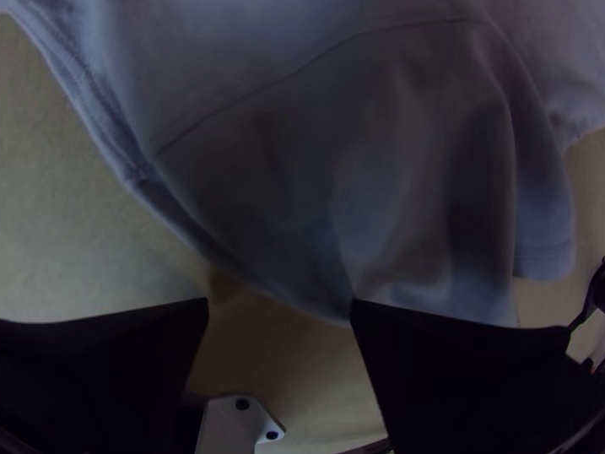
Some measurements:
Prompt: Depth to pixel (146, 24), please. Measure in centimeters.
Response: The depth is 7.4 cm.

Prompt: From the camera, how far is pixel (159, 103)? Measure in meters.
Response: I'd say 0.087 m.

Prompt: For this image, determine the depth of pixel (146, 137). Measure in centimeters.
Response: Somewhere near 9.0 cm.

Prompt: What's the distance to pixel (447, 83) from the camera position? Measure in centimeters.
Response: Roughly 9.9 cm from the viewpoint.

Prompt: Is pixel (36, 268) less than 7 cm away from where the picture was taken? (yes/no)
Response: no

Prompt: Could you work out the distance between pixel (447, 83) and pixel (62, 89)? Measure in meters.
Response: Around 0.158 m.

